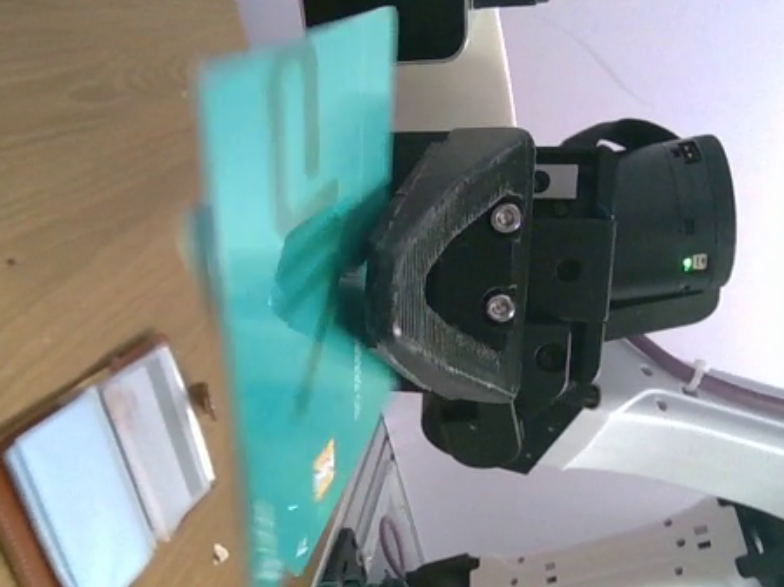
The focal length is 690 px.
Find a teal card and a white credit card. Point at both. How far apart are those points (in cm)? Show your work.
Teal card: at (294, 116), depth ≈ 7.9 cm
White credit card: at (145, 397), depth ≈ 37.1 cm
Difference across the image ≈ 11.5 cm
Depth difference = 37.1 − 7.9 = 29.2 cm
Straight-line distance = √(difference across the image² + depth difference²) = √(11.5² + 29.2²) = 31.4 cm
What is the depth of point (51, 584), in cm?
29.7
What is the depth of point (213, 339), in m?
0.48
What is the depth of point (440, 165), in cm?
14.2
